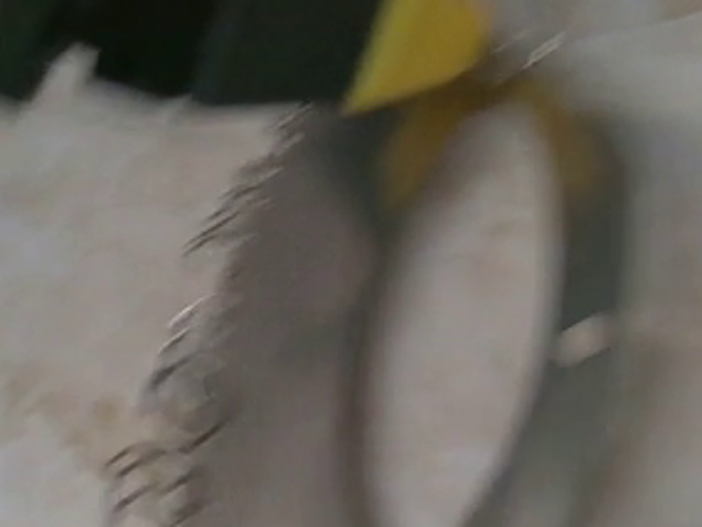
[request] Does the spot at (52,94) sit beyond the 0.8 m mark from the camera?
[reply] no
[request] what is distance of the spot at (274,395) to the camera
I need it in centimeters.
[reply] About 25.8 cm from the camera.
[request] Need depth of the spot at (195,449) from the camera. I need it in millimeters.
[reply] About 259 mm.
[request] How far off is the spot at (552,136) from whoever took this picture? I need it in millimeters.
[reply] The depth is 255 mm.
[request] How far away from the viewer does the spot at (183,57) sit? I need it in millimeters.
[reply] Looks like 210 mm.
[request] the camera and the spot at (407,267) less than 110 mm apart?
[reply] no
